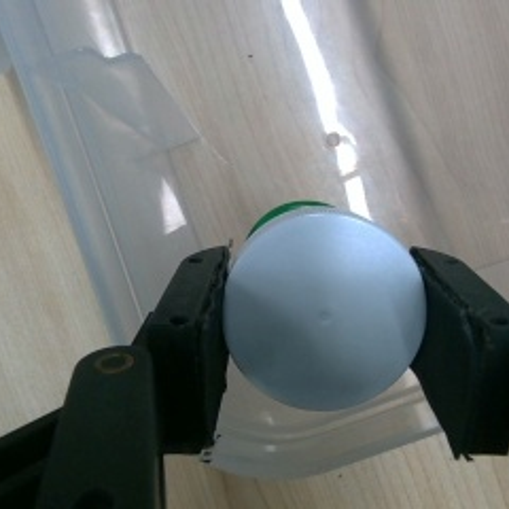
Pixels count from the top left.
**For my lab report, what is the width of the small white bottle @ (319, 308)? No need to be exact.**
roughly 4 cm

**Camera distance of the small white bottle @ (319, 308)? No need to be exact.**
roughly 9 cm

